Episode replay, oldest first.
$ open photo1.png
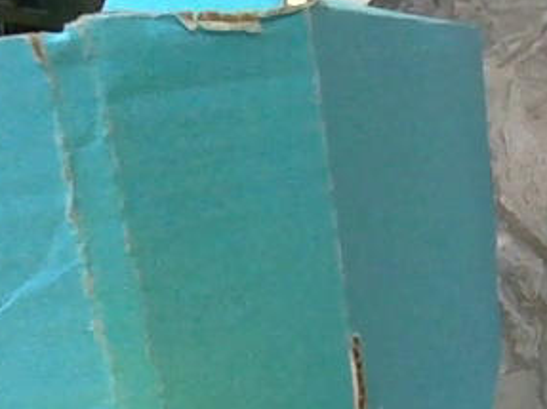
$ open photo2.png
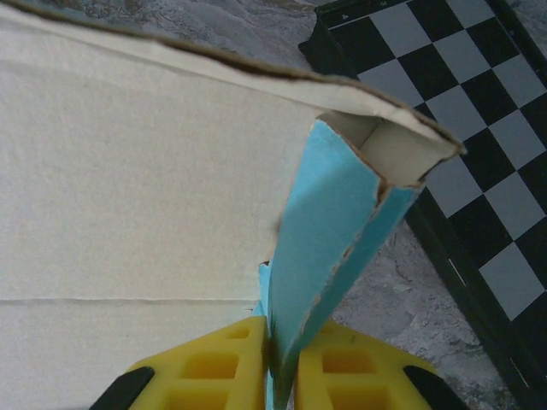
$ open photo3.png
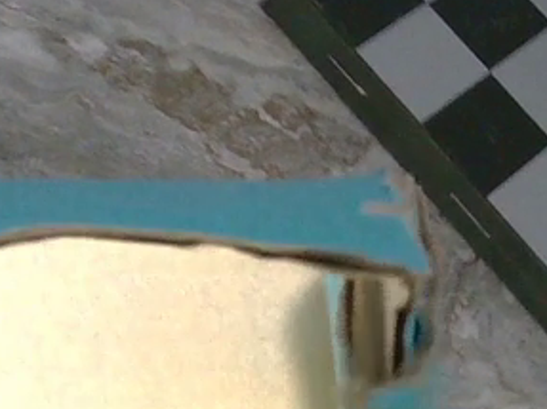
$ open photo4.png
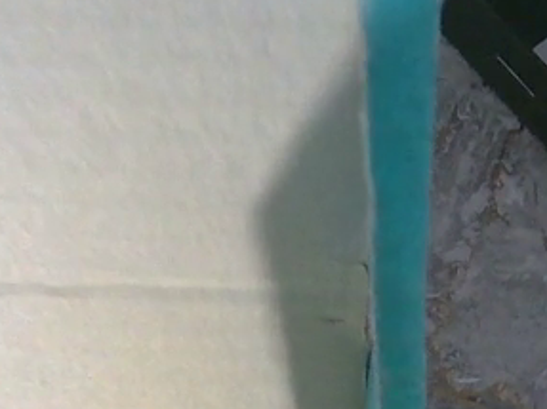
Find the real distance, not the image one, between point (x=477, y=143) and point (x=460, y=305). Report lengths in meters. 0.070
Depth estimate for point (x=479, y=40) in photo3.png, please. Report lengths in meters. 0.307
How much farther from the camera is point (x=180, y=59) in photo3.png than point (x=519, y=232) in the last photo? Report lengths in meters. 0.048
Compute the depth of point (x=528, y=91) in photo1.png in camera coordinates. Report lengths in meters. 0.574
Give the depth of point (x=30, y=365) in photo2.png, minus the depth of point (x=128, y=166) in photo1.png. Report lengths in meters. 0.094
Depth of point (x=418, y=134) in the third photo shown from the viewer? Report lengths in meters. 0.296
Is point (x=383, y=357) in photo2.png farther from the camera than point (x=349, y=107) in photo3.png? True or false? False.
